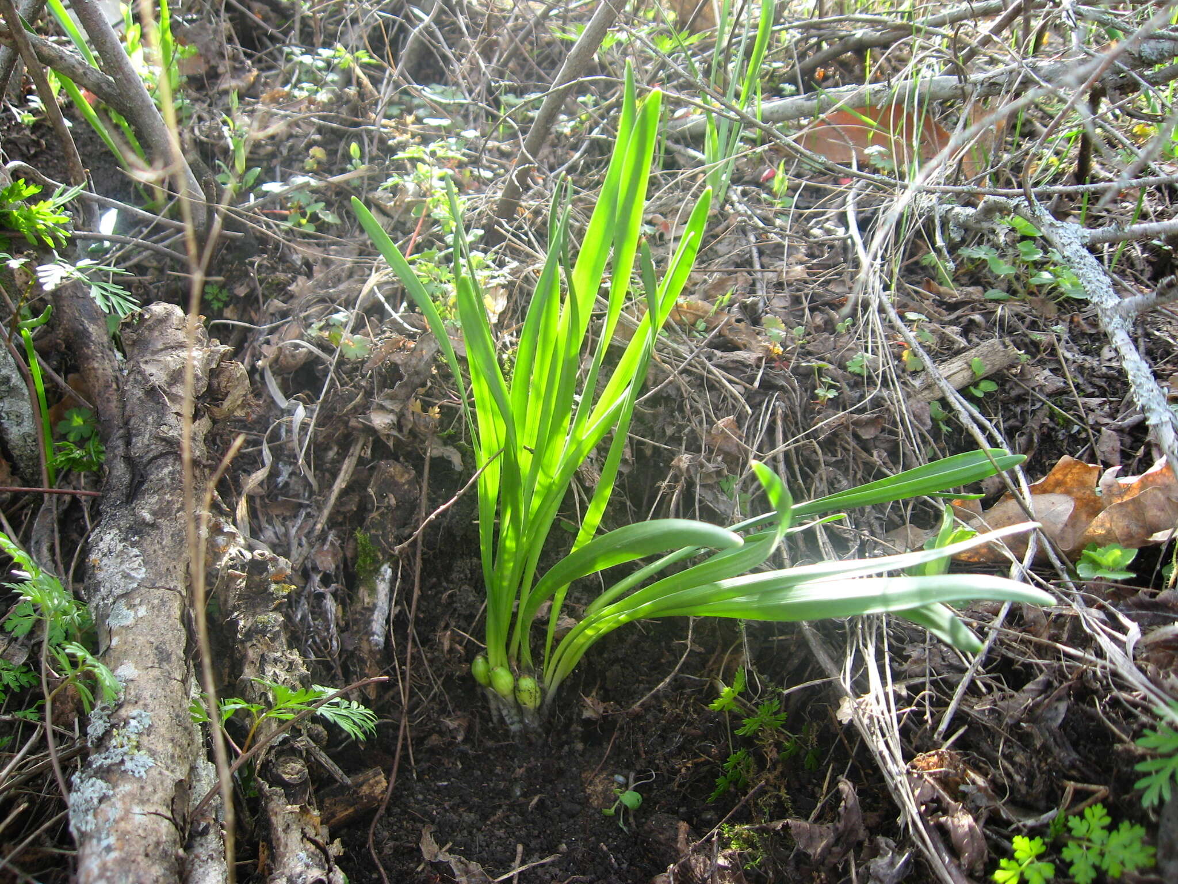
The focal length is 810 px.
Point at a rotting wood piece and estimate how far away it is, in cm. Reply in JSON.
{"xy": [968, 368], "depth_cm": 51.6}
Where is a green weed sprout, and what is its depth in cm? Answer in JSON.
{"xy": [602, 406], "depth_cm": 39.3}
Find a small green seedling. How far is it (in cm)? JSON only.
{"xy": [290, 708], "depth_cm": 35.7}
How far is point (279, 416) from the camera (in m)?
0.507
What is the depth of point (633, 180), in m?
0.341
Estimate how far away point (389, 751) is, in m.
0.428
